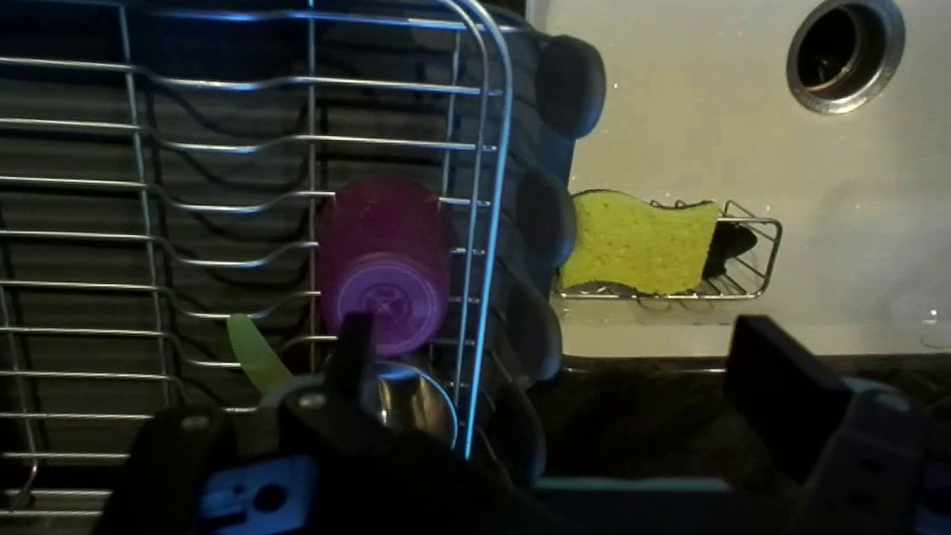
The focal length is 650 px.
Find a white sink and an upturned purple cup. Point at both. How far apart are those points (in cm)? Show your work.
White sink: at (671, 78), depth: about 62.2 cm
Upturned purple cup: at (385, 283), depth: about 29.0 cm
Gap across the image: about 31.4 cm
Depth gap = 62.2 - 29.0 = 33.2 cm
Distance = sqrt(gap across the image^2 + depth gap^2) = sqrt(31.4^2 + 33.2^2) = 45.7 cm
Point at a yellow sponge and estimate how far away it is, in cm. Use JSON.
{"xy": [641, 243], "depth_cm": 50.0}
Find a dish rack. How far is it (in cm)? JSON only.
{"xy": [149, 235], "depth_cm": 37.3}
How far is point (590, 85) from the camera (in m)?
0.254
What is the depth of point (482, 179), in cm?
35.6
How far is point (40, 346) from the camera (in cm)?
40.2
